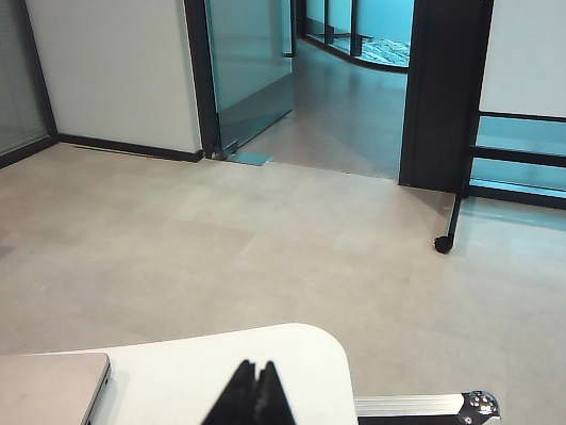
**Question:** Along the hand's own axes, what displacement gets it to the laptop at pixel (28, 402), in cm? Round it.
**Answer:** Left by 20 centimeters; down by 24 centimeters; forward by 16 centimeters

